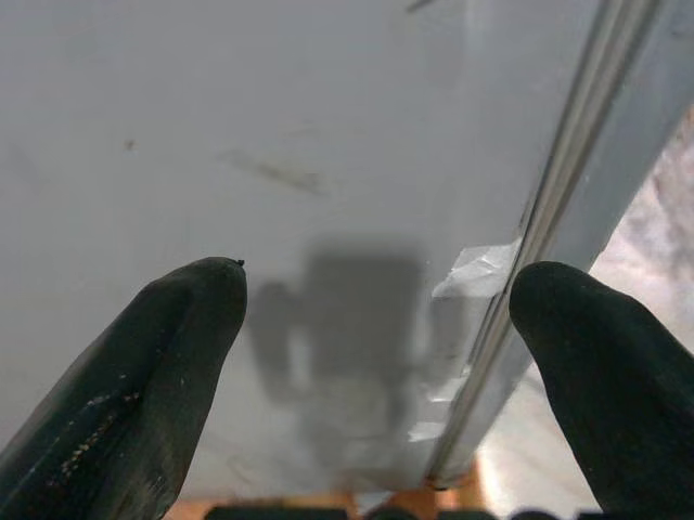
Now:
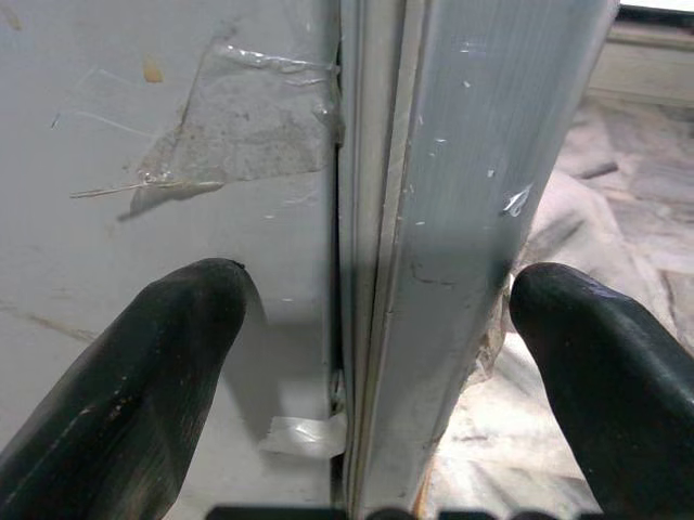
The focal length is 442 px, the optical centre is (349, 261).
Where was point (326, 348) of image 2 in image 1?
[549, 133]
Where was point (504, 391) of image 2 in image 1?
hidden
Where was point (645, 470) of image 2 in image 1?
on the gripper
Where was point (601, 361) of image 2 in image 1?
on the gripper
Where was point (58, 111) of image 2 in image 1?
out of view
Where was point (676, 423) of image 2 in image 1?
on the gripper
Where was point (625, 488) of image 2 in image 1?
on the gripper
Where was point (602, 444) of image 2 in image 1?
on the gripper
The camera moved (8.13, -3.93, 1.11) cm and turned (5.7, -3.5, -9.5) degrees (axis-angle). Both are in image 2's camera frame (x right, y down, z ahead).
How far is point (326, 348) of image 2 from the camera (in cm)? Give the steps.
Match in image 1: (549, 133)
Lens distortion: small
Corrected for the turn = (549, 133) rotated by (-5.7, 3.5, 9.5) degrees = (593, 213)
Parallax in x = 593 - 326 = 267 px
Pixels from centre = 593 - 349 = 244 px
Depth = (focal length × move right - pixels from centre × move ahead) / parallax = (442 × 8.13 - 244 × 1.11) / 267 = (3593.46 - 270.84) / 267 = 3322.62 / 267 = 12.4 cm
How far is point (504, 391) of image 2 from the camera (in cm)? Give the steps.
Match in image 1: hidden, so can't triangulate
Depth ≈ 89.2 cm
